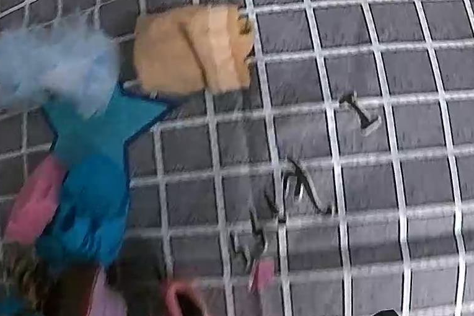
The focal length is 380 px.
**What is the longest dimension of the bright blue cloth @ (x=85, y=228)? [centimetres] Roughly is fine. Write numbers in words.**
seven centimetres

